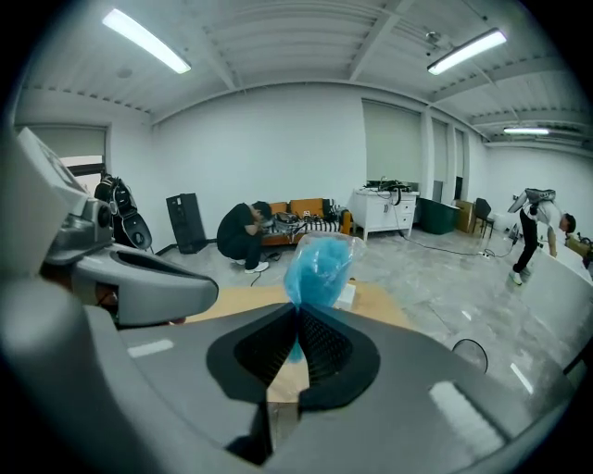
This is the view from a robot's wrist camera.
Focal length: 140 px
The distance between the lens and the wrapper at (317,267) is 0.12 m.
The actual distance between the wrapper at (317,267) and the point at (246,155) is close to 2.44 m.
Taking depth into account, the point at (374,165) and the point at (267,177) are 1.94 m apart.
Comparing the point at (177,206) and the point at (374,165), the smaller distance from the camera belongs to the point at (177,206).
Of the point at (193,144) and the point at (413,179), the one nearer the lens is the point at (193,144).
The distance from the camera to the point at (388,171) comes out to 2.29 m.
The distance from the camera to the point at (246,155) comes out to 2.00 m.
